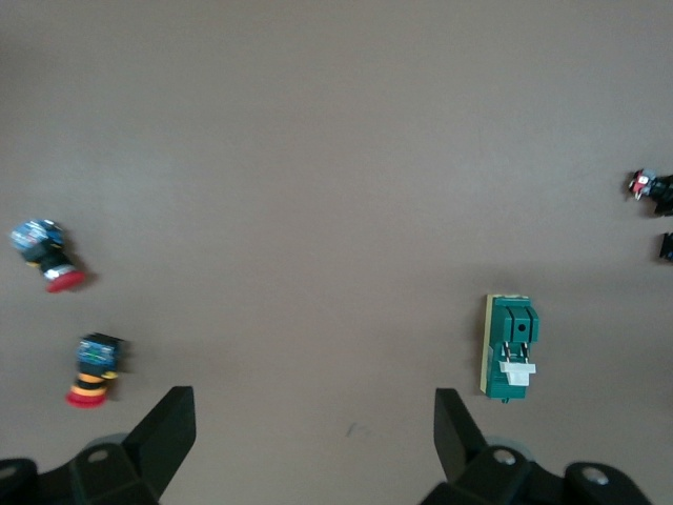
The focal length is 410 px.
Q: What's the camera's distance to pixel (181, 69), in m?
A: 0.454 m
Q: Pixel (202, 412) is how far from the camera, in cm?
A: 48.1 cm
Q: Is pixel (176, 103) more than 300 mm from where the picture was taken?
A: Yep
